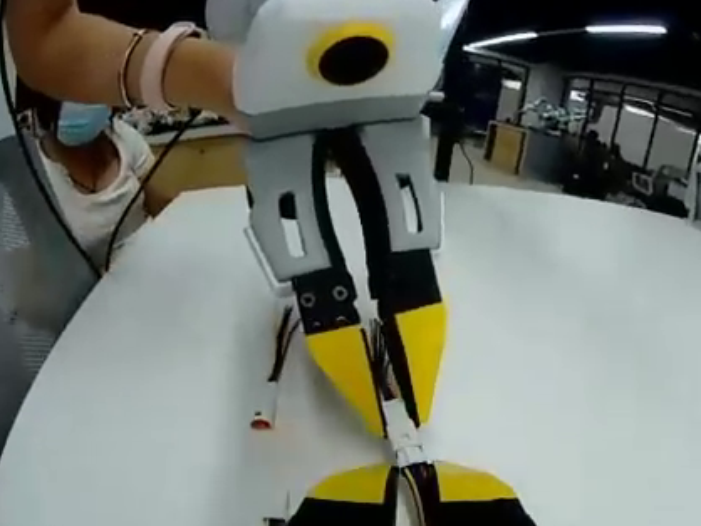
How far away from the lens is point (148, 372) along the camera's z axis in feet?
0.61

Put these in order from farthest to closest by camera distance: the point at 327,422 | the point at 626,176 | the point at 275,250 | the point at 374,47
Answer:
the point at 626,176 → the point at 327,422 → the point at 275,250 → the point at 374,47

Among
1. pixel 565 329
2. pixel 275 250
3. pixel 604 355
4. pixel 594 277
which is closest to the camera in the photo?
pixel 275 250

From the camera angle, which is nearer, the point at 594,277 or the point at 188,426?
the point at 188,426

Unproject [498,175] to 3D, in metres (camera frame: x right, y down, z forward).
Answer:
(1.954, -1.242, 4.409)

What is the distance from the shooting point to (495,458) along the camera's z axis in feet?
0.45

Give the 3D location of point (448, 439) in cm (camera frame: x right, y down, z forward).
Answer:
(4.5, 8.3, 14.8)

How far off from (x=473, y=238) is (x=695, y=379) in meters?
0.27

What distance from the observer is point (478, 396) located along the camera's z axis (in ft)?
0.56

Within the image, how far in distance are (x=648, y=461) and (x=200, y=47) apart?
1.095 feet

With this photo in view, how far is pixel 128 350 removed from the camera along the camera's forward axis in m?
0.20

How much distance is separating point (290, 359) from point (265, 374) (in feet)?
0.06

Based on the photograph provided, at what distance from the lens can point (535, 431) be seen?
0.15 m

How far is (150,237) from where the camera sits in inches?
14.63

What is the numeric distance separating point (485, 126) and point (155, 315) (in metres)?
6.05

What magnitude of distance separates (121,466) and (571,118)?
5987 millimetres

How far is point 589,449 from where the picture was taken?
131 millimetres

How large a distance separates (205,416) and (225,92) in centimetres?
16.2

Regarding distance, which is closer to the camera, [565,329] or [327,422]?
[327,422]

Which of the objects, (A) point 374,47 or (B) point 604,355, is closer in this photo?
(A) point 374,47

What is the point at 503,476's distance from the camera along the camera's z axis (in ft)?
0.41

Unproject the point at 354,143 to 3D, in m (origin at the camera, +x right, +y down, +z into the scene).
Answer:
(0.001, -0.052, 0.149)

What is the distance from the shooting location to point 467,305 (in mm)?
252
